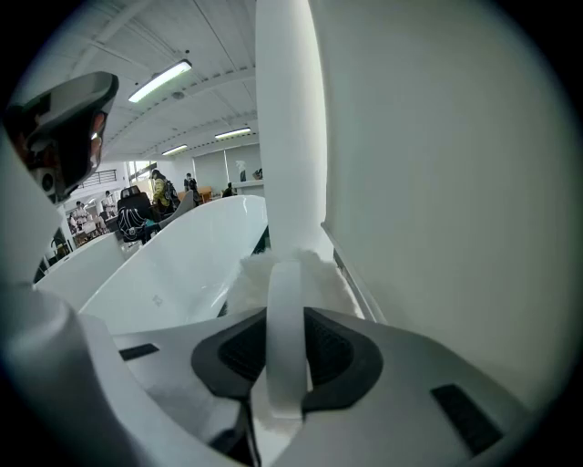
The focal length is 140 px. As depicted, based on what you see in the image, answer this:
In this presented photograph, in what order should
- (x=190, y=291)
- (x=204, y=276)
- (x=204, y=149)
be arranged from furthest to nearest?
(x=204, y=149) → (x=204, y=276) → (x=190, y=291)

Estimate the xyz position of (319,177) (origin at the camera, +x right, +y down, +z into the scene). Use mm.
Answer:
(68, -156, 333)

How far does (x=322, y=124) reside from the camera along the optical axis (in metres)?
0.28

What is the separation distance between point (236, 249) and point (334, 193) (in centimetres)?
73.8

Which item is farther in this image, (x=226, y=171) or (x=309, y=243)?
(x=226, y=171)

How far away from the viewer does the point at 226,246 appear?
834 mm

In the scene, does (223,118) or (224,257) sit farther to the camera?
(223,118)

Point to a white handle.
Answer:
(283,337)

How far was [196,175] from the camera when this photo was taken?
16.316 ft

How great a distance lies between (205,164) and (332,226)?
662.4 centimetres

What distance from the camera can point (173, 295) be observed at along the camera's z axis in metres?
0.52

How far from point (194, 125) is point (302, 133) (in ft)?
15.23

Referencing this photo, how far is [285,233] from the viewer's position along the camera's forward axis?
1.306 ft

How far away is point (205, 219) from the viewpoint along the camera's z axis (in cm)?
81.2

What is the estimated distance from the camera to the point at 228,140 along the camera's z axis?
14.543 ft

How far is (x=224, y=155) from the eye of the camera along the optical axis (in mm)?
4777

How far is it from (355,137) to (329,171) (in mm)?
146

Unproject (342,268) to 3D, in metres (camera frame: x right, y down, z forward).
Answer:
(0.177, 0.109, 0.476)
